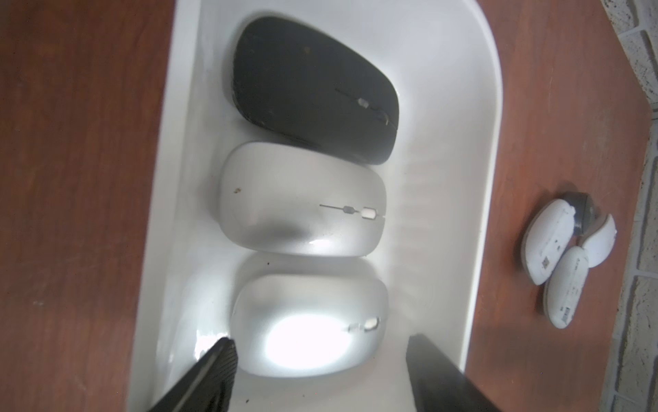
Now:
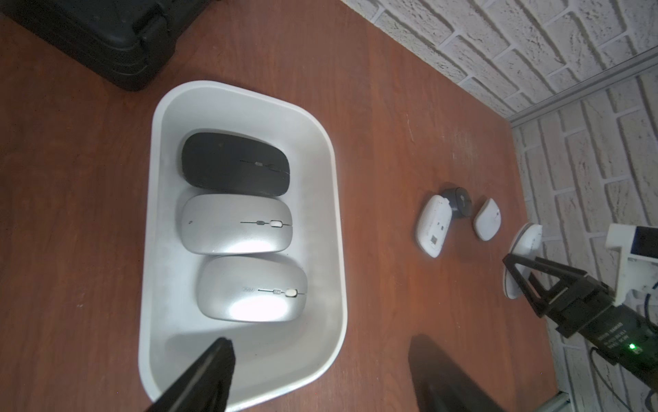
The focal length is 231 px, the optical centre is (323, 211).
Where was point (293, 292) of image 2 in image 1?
[373, 322]
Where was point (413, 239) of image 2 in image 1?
[516, 254]
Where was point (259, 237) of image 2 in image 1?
[342, 232]
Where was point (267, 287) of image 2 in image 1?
[341, 314]
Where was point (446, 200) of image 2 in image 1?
[573, 210]
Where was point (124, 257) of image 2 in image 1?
[120, 229]
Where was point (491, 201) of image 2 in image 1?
[611, 218]
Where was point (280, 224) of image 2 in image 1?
[373, 214]
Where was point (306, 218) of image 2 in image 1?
[403, 206]
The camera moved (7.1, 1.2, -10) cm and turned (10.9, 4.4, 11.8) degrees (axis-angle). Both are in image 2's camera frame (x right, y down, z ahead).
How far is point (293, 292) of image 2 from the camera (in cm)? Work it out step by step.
Match in image 1: (373, 322)
Lens distortion: small, but non-square pixels can throw off triangulation
Estimated depth ≈ 24.5 cm
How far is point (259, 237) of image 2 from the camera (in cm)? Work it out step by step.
Match in image 1: (342, 232)
Lens distortion: small
Without the rotation = (342, 232) rotated by (-10.9, -4.4, -11.8) degrees = (333, 274)
Disparity in x = 333 - 259 = 74 px
Pixels from centre = 333 - 323 = 10 px
Depth = (focal length × move right - pixels from centre × move ahead) / disparity = (231 × 7.1 - 10 × (-10)) / 74 = (1640.1 - (-100)) / 74 = 1740.1 / 74 = 23.5 cm
